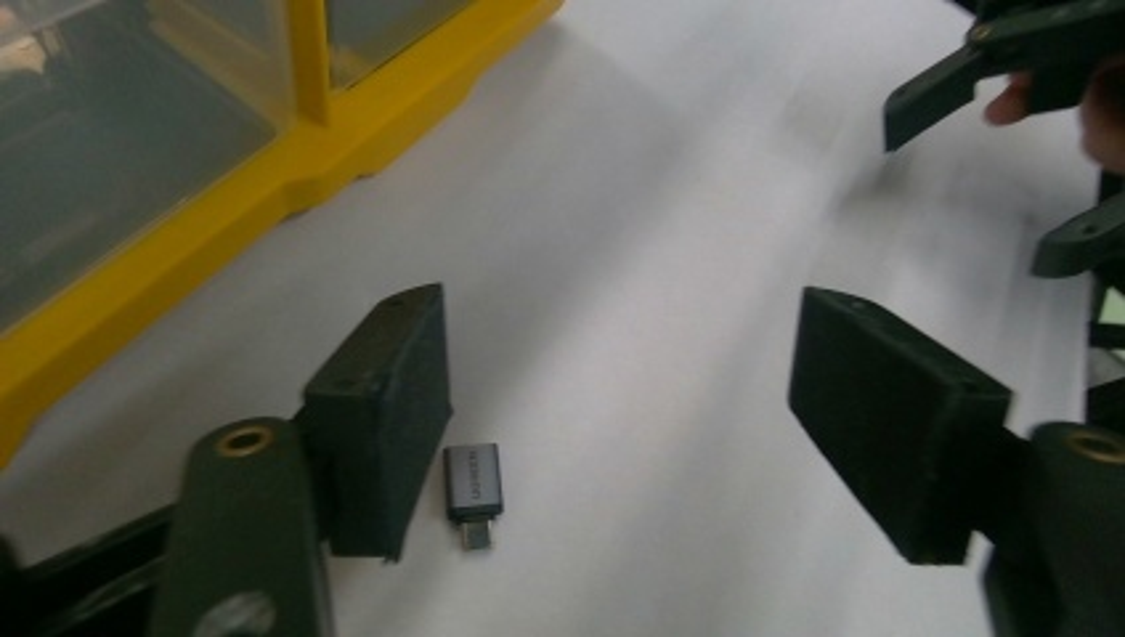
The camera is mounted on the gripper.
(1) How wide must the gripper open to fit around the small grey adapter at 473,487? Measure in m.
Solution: 0.014 m
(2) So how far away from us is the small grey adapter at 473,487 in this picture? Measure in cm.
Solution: 15.0 cm
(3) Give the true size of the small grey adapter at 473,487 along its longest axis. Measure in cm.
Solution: 2.6 cm
